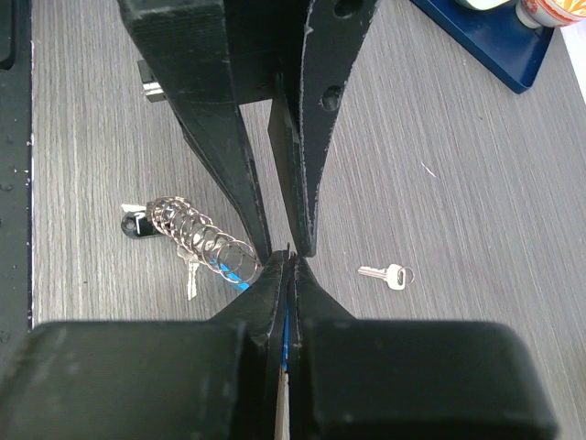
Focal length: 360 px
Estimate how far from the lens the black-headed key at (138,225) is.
0.276 m
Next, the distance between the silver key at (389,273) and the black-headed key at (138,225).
0.230 m
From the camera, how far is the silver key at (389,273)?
0.348 m
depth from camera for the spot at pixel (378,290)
0.340 m
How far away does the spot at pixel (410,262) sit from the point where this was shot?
0.360 m
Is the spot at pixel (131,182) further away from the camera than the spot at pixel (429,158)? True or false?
false
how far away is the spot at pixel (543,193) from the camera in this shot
0.450 m
